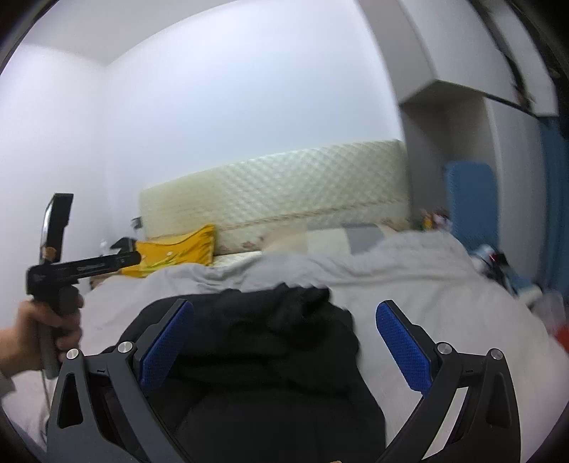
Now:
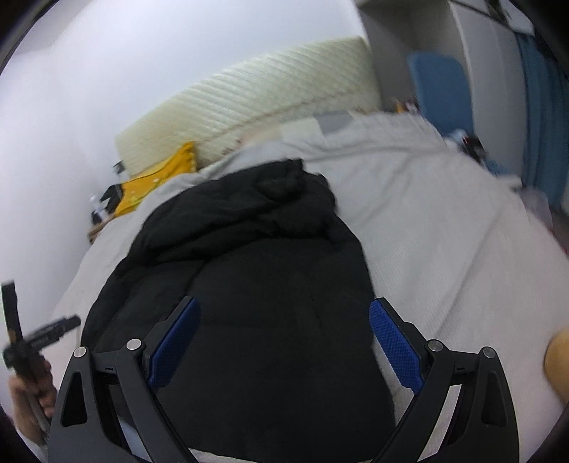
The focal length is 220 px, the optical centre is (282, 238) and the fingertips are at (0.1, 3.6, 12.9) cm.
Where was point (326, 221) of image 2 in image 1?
[349, 386]
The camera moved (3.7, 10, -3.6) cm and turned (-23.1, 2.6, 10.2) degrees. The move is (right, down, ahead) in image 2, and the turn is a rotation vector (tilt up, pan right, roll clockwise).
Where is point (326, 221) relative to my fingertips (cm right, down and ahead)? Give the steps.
Match in image 1: (349, 386)
Lens distortion: too large to triangulate
Depth ≈ 34.7 cm
Right of the camera = (x − centre x) × depth / focal length = (326 − 282) × 34.7 / 220 = 6.9 cm
Down from the camera = (y − centre y) × depth / focal length = (221 − 238) × 34.7 / 220 = -2.7 cm
Offset = (right, down, depth) − fingertips = (6.9, -2.7, 34.7) − (0.1, 3.6, 12.9) = (6.8, -6.3, 21.8) cm
Between the fingers? no
